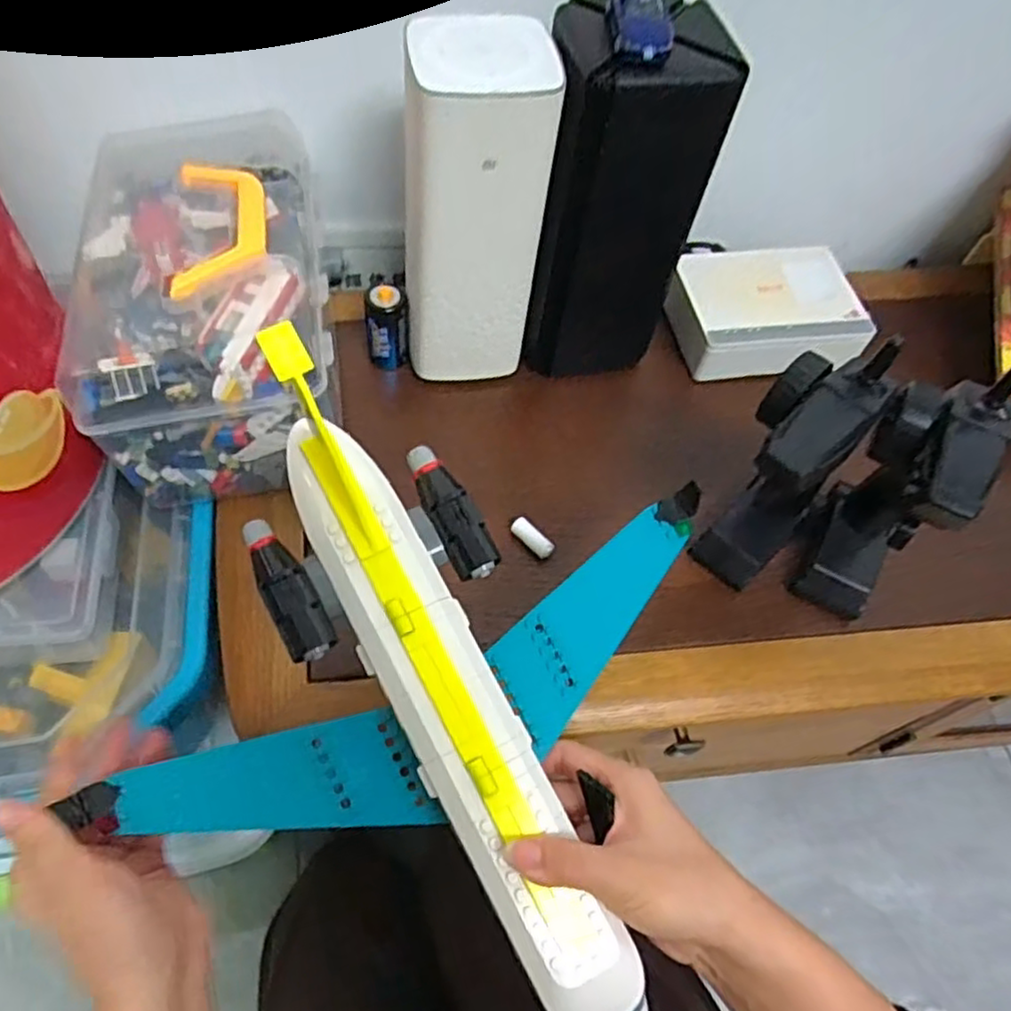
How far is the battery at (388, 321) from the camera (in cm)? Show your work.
Endpoints: (386, 282), (385, 371)
True size: about 7.0 cm
Size in the image = sqrt((386 - 385)^2 + (371 - 282)^2) = 89 px
Focal length: about 710 px
Depth = focal length * true size / size in the image = 710 * 7.0 / 89 = 55.8 cm
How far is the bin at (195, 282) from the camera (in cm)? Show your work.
Endpoints: (195, 121), (195, 495)
True size: about 26.9 cm
Size in the image = 495 - 121 = 374 px
Depth = focal length * true size / size in the image = 710 * 26.9 / 374 = 51.1 cm
